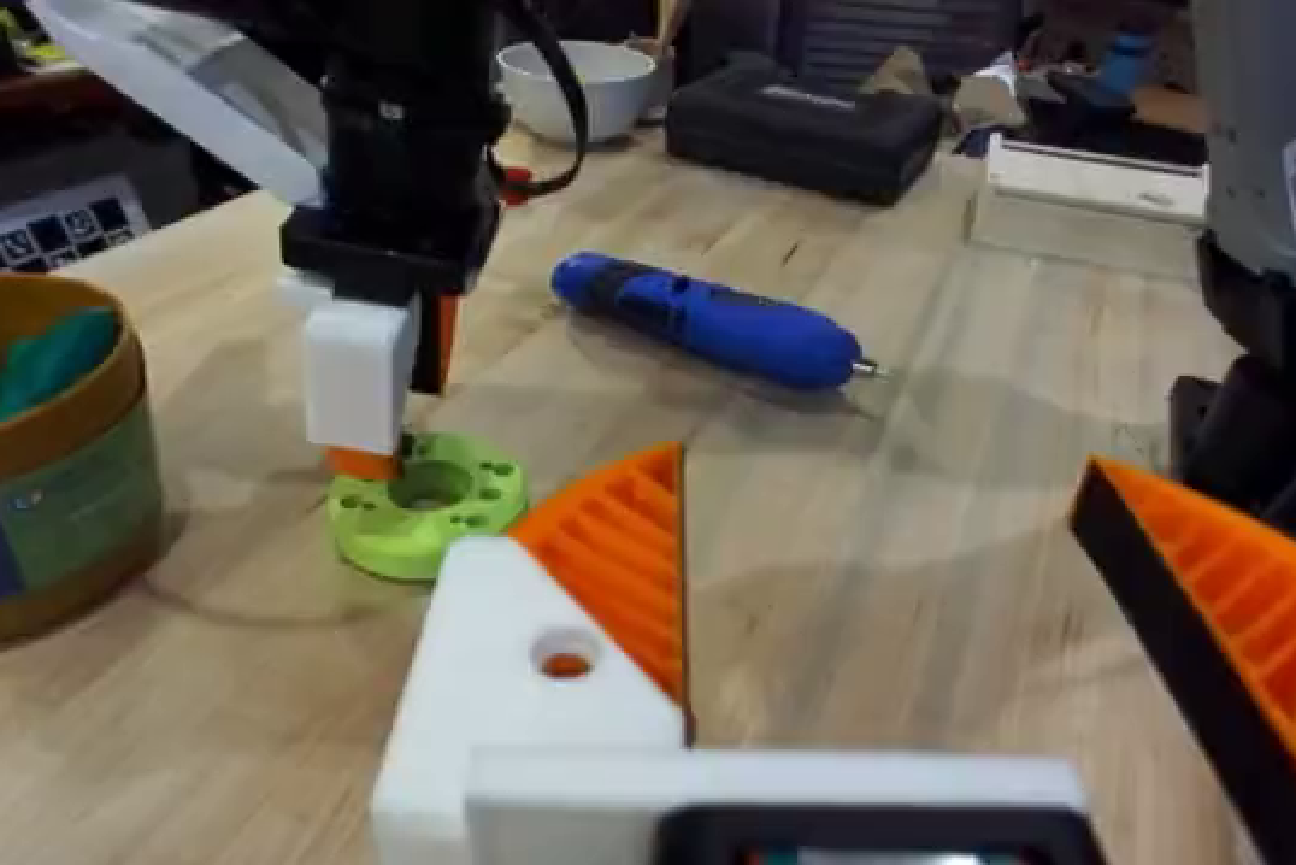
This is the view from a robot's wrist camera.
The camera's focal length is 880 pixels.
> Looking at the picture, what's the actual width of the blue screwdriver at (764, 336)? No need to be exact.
approximately 0.04 m
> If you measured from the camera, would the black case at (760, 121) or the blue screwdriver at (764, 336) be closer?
the blue screwdriver
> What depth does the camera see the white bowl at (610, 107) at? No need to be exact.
approximately 0.82 m
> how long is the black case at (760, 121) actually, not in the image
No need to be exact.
approximately 0.25 m
